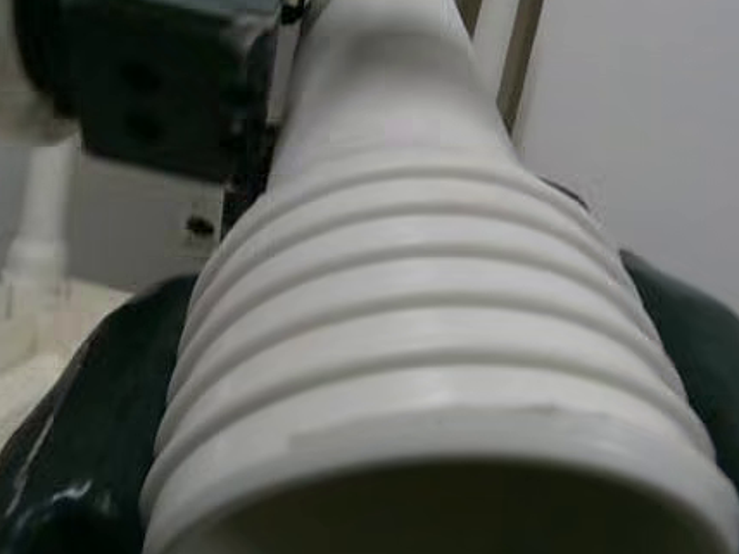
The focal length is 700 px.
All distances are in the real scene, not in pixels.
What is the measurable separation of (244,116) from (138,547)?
47 millimetres

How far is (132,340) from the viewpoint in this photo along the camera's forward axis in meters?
0.07

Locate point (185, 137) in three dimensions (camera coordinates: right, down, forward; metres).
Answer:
(-0.023, -0.017, 0.083)

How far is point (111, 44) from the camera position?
0.07m

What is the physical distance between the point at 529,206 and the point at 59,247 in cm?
52.2

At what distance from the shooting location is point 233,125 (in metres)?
0.08

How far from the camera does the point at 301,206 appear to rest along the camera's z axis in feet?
0.20

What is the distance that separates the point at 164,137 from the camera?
0.08 meters

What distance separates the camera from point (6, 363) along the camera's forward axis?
1.341 feet

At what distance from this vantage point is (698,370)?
6.6 cm

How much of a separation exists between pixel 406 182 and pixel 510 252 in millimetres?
10

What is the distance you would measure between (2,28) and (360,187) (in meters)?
0.05

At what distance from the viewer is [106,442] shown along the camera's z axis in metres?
0.06

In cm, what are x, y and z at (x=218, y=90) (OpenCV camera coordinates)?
(-1.7, -2.1, 7.6)

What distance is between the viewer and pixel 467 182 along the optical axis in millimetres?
60

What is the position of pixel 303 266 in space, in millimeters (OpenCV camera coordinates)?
(-5, -1, 56)

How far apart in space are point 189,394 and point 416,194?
0.03 meters
